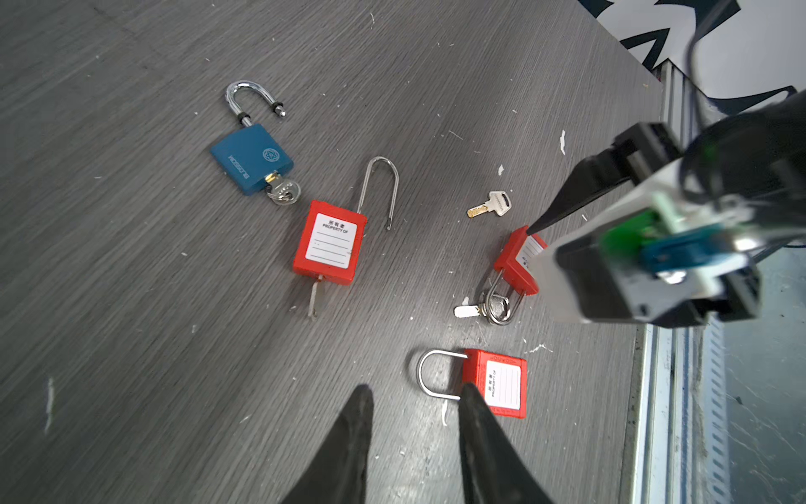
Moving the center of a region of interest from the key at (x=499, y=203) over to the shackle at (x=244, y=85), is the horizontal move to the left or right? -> Left.
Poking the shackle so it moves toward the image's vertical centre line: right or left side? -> Left.
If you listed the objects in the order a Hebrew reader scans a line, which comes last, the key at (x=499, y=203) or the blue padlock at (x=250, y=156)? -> The blue padlock.
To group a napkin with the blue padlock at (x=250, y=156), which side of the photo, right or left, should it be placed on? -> Left.
